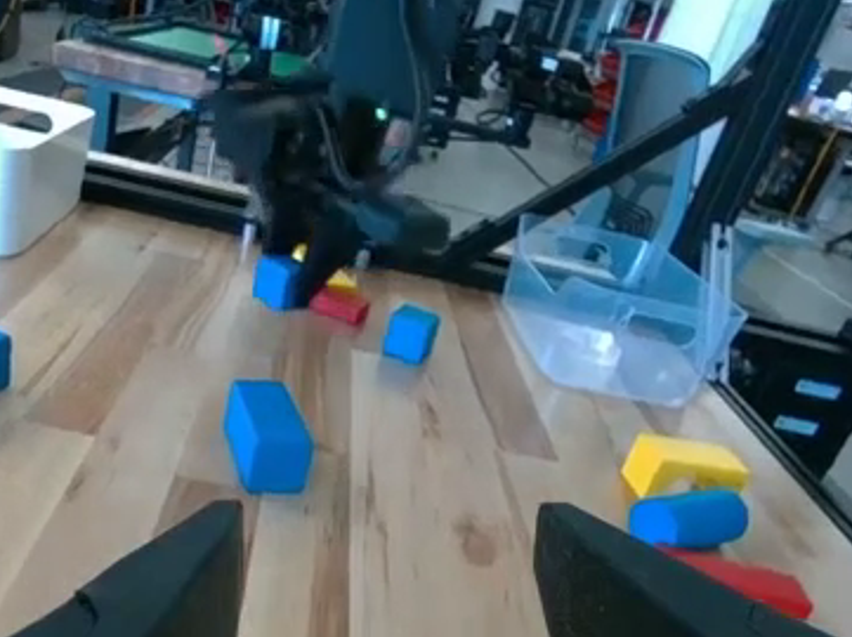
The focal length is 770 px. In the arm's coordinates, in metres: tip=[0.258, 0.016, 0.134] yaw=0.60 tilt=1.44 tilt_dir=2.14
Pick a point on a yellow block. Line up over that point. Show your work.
Yellow block: at (666, 461)
Going straight down, the gripper lands: below the picture
Gap right in the picture ≈ 0.215 m
Gap up in the picture ≈ 0.294 m
Picture right, in the arm's axes = (cos(yaw), sin(yaw)) = (cos(0.60), sin(0.60)) = (0.825, 0.565)
Picture up, in the arm's axes = (-sin(yaw), cos(yaw)) = (-0.565, 0.825)
Move = gap right * picture right + gap up * picture up = 0.215 * (0.825, 0.565) + 0.294 * (-0.565, 0.825) = (0.011, 0.364) m
Target = tip + move = (0.258, 0.016) + (0.011, 0.364) = (0.269, 0.380) m
Length of the move = sqrt(0.011^2 + 0.364^2) = 0.364 m
Lined up to begin with (within 0.02 m)? 0.364 >= 0.02, so no
